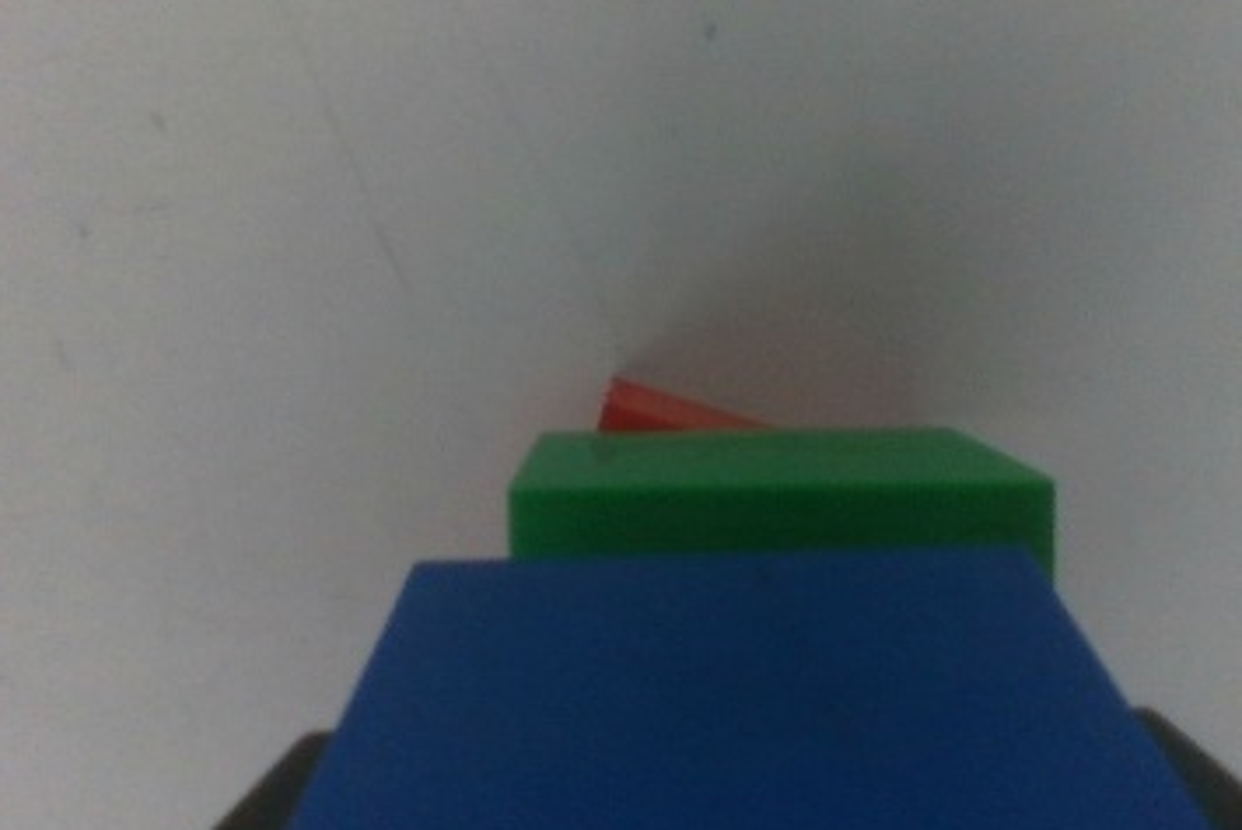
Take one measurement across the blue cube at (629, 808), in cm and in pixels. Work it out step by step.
Real span ≈ 5.5 cm
Edges: (298, 810), (1194, 806)
Span in the image = √((1194 - 298)² + (810 - 806)²) = 896 px
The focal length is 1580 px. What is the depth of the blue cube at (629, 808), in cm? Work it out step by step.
Distance from the camera = focal length · real span / span in the image = 1580 · 5.5 / 896 = 9.7 cm
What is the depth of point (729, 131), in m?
0.233
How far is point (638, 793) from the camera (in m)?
0.095
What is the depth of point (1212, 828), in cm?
9.6
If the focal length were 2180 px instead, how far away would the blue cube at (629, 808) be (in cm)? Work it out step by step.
Distance from the camera = focal length · real span / span in the image = 2180 · 5.5 / 896 = 13.4 cm
